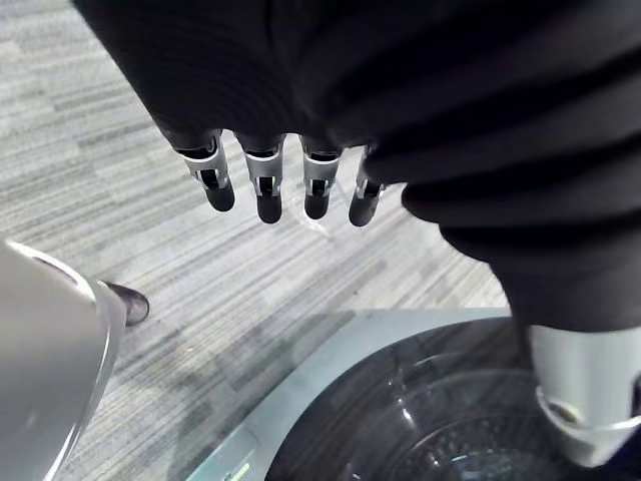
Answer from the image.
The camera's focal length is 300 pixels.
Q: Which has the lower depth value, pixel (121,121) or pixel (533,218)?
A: That's pixel (533,218).
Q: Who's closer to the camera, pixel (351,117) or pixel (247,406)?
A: Pixel (351,117), I think.
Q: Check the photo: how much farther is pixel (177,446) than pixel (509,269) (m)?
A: Roughly 0.463 metres.
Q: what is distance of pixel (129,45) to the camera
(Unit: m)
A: I'd say 0.066 metres.
